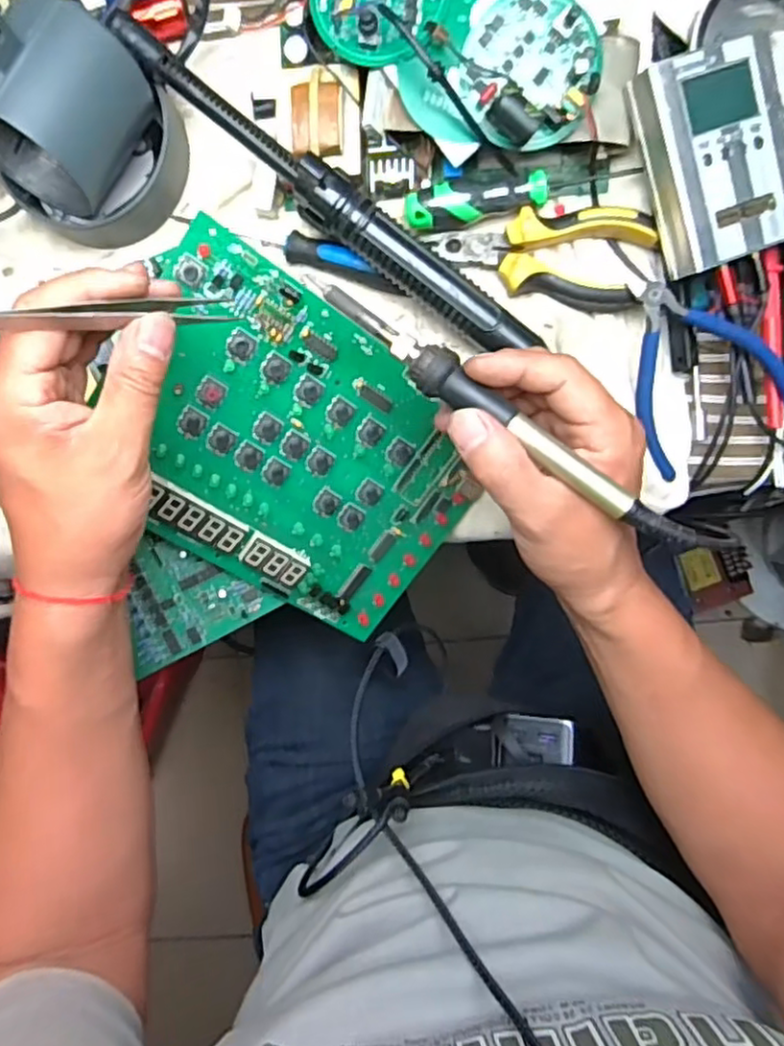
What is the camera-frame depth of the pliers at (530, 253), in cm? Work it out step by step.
Edge pixels: (425, 242), (660, 242)
Actual size across the line of sight ≈ 13.3 cm
Size in the image = 660 - 425 = 235 px
Focal length ≈ 670 px
Depth = focal length · actual size / size in the image = 670 · 13.3 / 235 = 37.9 cm
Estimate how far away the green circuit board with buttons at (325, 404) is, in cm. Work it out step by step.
Edge pixels: (145, 263), (469, 497)
Actual size across the line of sight ≈ 22.6 cm
Size in the image = √((469 - 145)² + (497 - 263)²) = 400 px
Depth = focal length · actual size / size in the image = 670 · 22.6 / 400 = 37.9 cm
